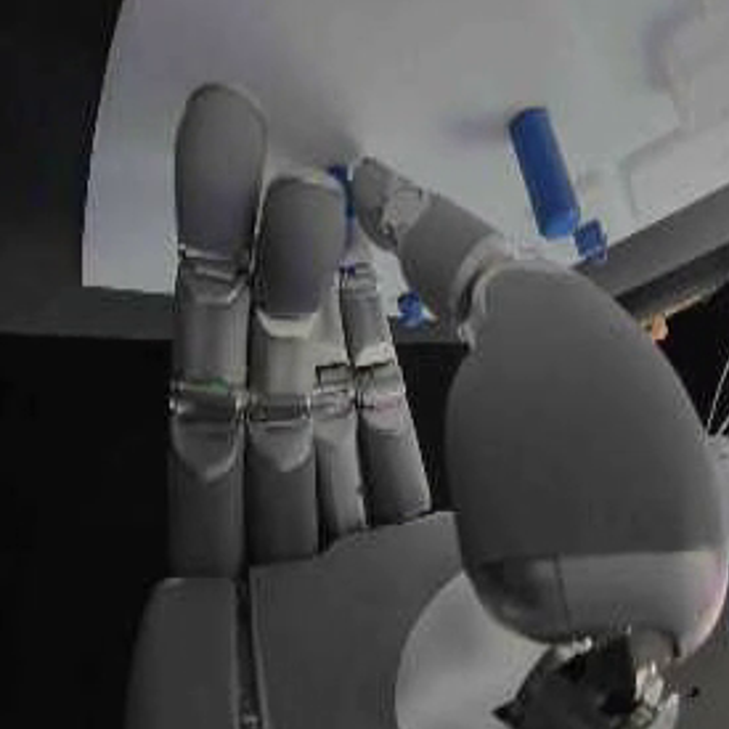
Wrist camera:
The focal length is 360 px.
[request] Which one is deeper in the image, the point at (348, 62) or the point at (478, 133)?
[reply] point at (478, 133)
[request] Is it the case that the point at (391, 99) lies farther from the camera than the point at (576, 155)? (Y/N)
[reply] N
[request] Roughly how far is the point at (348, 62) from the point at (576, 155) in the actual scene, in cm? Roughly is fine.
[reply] 13
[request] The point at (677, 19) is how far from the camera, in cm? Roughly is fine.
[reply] 7
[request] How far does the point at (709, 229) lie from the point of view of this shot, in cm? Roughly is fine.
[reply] 32
